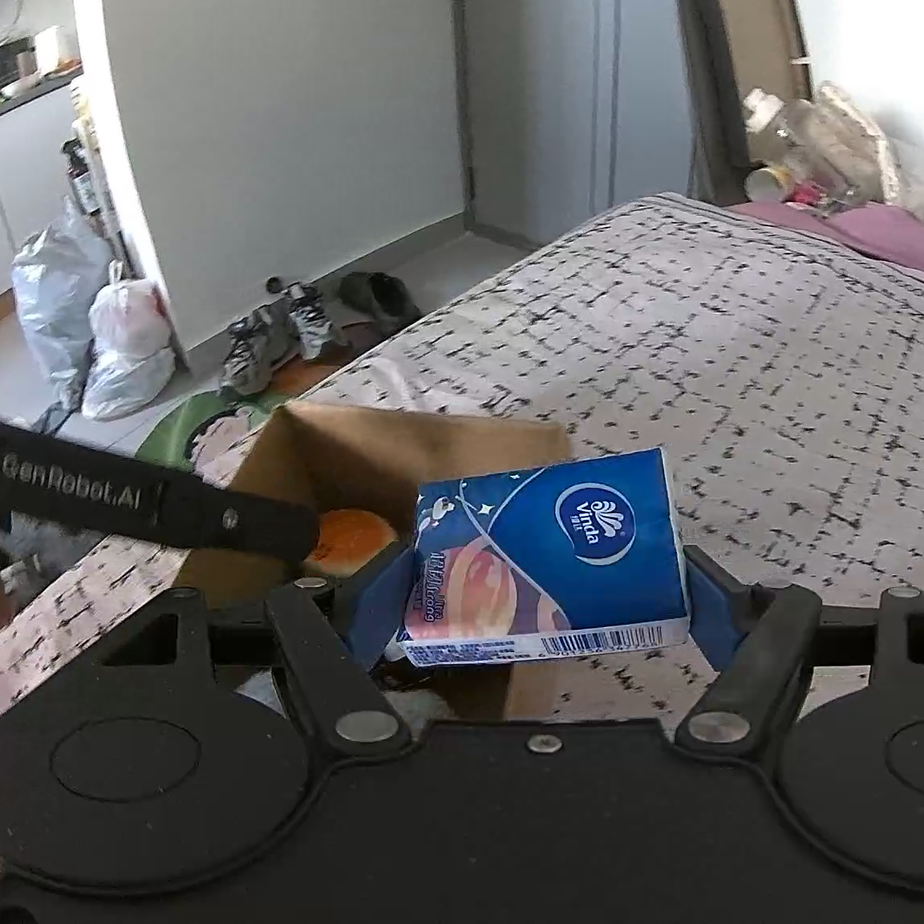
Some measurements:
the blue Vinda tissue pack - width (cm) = 6.0
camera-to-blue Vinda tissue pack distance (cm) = 12.8
